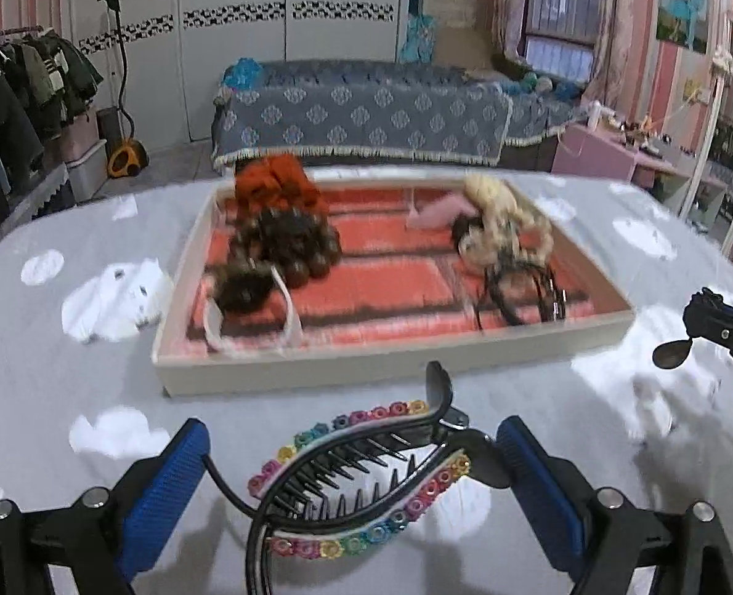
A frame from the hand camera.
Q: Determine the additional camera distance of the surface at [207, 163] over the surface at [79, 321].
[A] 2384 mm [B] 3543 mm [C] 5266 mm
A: [A] 2384 mm
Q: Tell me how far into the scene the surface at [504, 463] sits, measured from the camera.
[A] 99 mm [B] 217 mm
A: [A] 99 mm
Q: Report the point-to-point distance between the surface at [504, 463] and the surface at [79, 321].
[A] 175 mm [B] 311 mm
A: [B] 311 mm
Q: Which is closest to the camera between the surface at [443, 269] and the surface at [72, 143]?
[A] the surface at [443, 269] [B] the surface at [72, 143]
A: [A] the surface at [443, 269]
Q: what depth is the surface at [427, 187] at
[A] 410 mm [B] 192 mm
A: [A] 410 mm
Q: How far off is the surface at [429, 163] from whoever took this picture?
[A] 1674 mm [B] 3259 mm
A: [A] 1674 mm
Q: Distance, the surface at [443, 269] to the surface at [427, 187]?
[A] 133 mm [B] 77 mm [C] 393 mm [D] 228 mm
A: [A] 133 mm
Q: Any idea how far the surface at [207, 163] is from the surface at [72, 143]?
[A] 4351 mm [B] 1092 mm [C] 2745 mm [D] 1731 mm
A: [B] 1092 mm
